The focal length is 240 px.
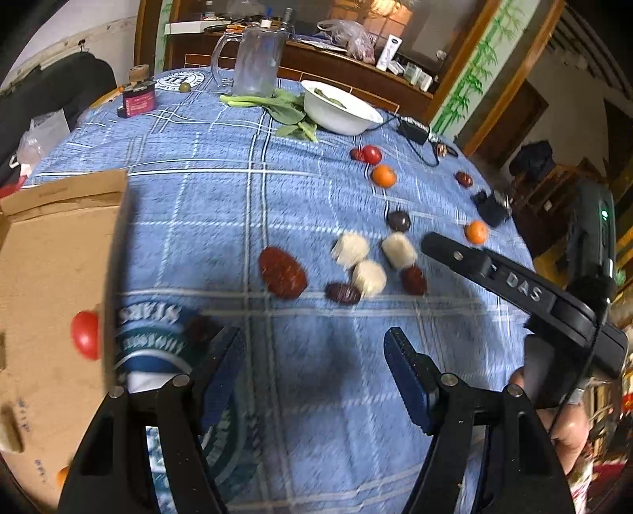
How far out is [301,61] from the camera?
2.171ft

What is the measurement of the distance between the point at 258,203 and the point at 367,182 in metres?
0.154

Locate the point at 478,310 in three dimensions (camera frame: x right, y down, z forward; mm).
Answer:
(196, 53, 242)

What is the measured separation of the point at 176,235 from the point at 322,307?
13.7cm

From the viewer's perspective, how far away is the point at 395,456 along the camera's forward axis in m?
0.135

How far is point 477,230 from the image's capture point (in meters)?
0.304

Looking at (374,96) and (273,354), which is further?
(374,96)

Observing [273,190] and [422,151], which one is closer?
[273,190]

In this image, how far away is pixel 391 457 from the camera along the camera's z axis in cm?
13.4

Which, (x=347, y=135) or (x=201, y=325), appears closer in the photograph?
(x=201, y=325)

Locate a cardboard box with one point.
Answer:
(51,277)

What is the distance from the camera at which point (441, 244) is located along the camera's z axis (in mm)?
159

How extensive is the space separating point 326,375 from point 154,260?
0.160m

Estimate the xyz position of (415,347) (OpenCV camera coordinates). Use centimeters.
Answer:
(8.9, 7.2, 19.5)

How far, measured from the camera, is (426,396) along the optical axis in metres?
0.067

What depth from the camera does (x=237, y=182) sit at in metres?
0.233

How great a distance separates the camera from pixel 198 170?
0.743 ft

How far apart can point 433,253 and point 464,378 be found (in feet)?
0.450
